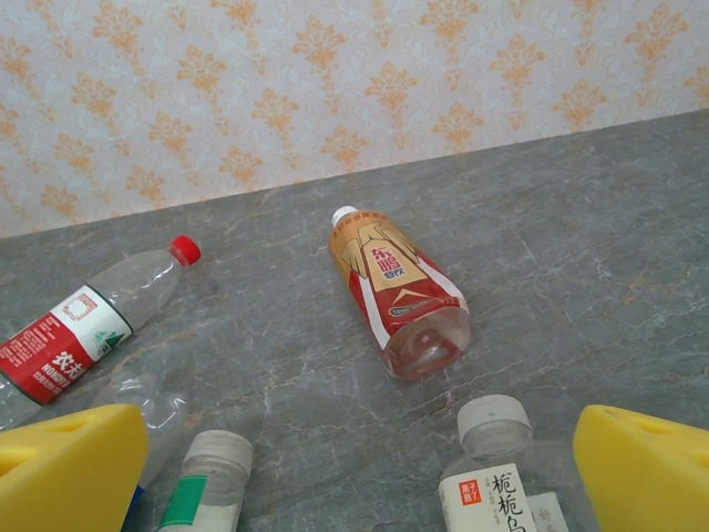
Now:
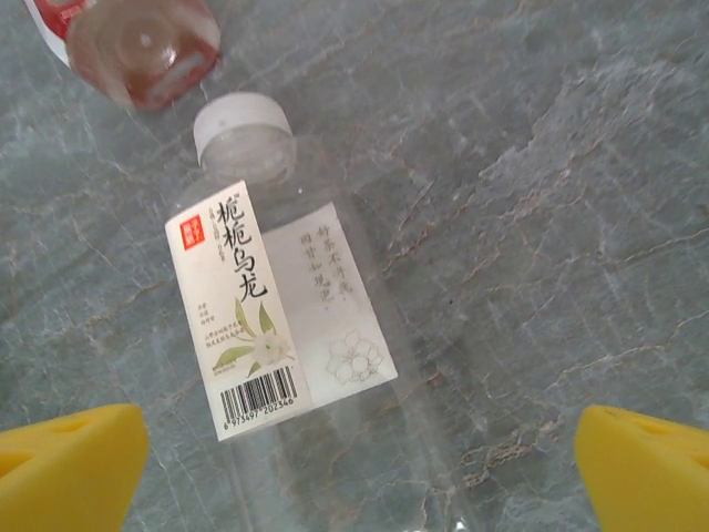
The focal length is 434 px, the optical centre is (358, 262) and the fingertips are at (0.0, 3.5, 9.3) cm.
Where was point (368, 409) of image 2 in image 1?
out of view
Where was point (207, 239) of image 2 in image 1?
[483, 502]
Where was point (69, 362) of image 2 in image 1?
out of view
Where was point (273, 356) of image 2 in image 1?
out of view
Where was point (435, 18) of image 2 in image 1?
[633, 364]
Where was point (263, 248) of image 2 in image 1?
[532, 523]
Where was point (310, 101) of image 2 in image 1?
[531, 403]
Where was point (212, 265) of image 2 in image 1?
[487, 524]
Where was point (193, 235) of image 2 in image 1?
[470, 495]
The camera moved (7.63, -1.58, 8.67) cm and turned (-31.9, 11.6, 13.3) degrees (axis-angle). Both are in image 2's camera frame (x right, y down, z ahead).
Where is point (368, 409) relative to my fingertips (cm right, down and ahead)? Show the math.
In image 1: out of view, so can't triangulate
Depth by eye: about 17.4 cm
Right of the camera = (x - centre x) * depth / focal length = (368 - 358) * 17.4 / 434 = 0.4 cm
Down from the camera = (y - centre y) * depth / focal length = (409 - 262) * 17.4 / 434 = 5.9 cm
From the fingertips = (right, down, depth) - fingertips = (0.4, 5.9, 17.4) - (0.0, 3.5, 9.3) = (0.4, 2.4, 8.1) cm
Is that point where the fingertips would close? no
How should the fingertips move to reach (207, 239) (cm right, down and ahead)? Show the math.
In image 1: (483, 502)
Lens distortion: small
Corrected for the turn = (483, 502) rotated by (31.9, -11.6, -13.3) degrees = (400, 218)
Shift in x = 400 - 207 = 193 px
Pixels from centre = 400 - 358 = 42 px
Depth = (focal length * move right - pixels from centre * move ahead) / shift = (434 * 7.63 - 42 * 8.67) / 193 = (3311.42 - 364.14) / 193 = 2947.28 / 193 = 15.3 cm
Right of the camera = (x - centre x) * depth / focal length = (207 - 358) * 15.3 / 434 = -5.3 cm
Down from the camera = (y - centre y) * depth / focal length = (239 - 262) * 15.3 / 434 = -0.8 cm
From the fingertips = (right, down, depth) - fingertips = (-5.3, -0.8, 15.3) - (0.0, 3.5, 9.3) = (-5.3, -4.3, 6.0) cm
Is that point where the fingertips would close? no
